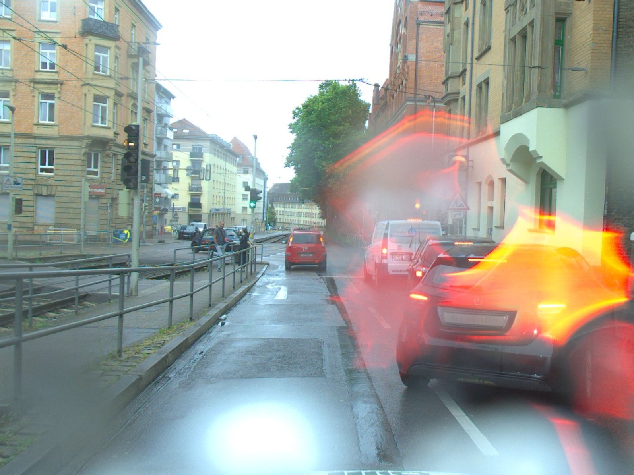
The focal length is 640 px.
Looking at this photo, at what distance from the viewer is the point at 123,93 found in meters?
53.1

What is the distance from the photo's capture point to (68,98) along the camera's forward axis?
158ft

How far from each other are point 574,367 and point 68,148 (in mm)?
48432

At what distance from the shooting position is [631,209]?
52.7 ft

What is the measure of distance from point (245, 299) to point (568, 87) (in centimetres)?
1037

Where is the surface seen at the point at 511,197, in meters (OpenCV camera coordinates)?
(6.87, -1.36, 22.42)

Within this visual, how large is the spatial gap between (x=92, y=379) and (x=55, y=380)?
471 mm

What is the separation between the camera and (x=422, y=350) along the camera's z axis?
5776 millimetres

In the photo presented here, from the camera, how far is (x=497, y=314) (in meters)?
5.53

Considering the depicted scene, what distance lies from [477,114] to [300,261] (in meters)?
10.1

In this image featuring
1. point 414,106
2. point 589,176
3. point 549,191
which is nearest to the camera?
point 589,176

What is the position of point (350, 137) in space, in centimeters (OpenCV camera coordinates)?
(404, -1148, 7682)

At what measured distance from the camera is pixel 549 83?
17.2 metres

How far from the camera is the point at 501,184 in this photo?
78.5 feet

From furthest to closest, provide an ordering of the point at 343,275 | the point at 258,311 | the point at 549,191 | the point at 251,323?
the point at 343,275 > the point at 549,191 > the point at 258,311 > the point at 251,323

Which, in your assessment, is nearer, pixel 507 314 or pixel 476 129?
pixel 507 314

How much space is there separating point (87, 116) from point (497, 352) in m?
47.1

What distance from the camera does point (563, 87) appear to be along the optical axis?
1749 centimetres

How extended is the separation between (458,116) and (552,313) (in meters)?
27.6

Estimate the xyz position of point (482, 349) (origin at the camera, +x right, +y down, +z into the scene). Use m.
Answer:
(1.44, 0.93, 5.53)

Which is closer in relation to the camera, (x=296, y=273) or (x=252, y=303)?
(x=252, y=303)

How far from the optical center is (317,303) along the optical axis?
1399 centimetres

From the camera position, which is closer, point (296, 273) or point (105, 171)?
point (296, 273)
